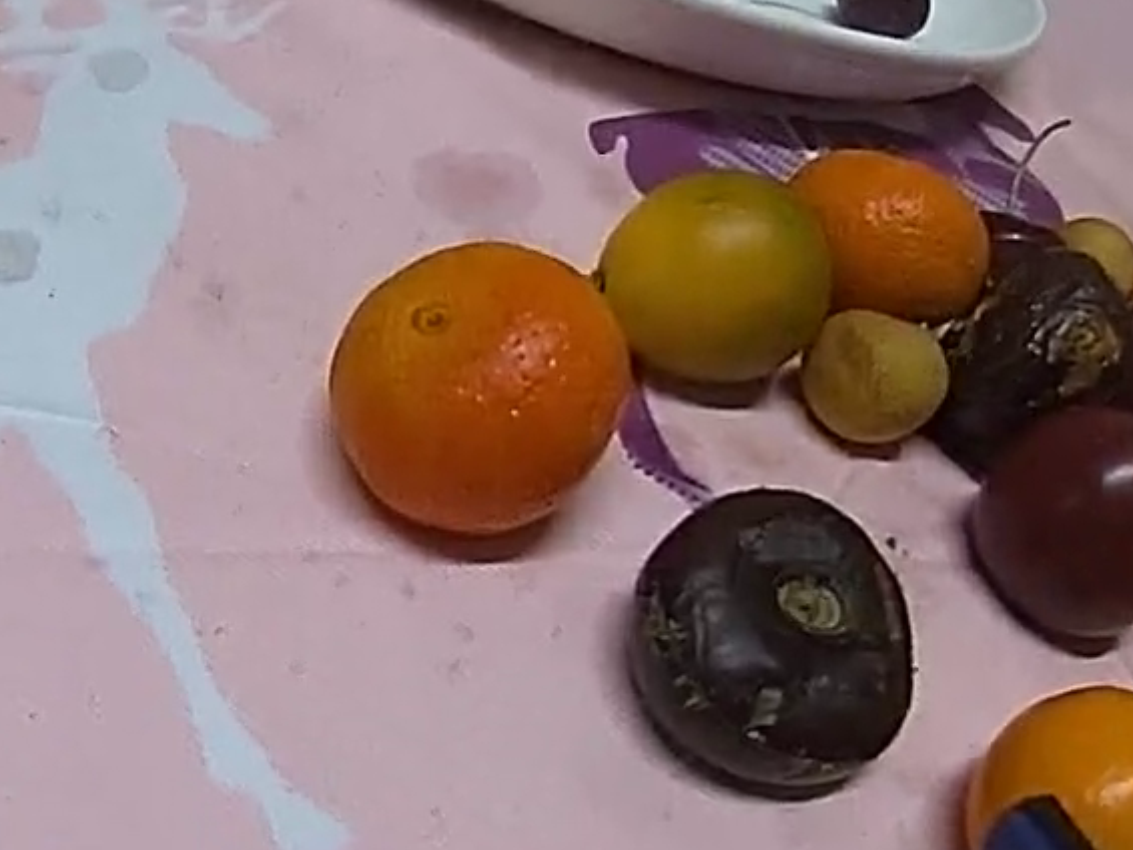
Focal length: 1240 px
Does the orange fruit located at <476, 379> come in narrower than 9 cm?
A. Yes
B. No

A

Which way should someone move the dark fruit located at <767, 624> so it appears centred left-to-right in the photo, with the camera unchanged?
A. right
B. left

B

To get to the dark fruit located at <767, 624>, does the orange fruit located at <476, 379> need to travel up or down in the frame?
A. down
B. up

A

If the orange fruit located at <476, 379> stays put, which way does the dark fruit located at <767, 624> go to reach it, right or left?
A. right
B. left

B

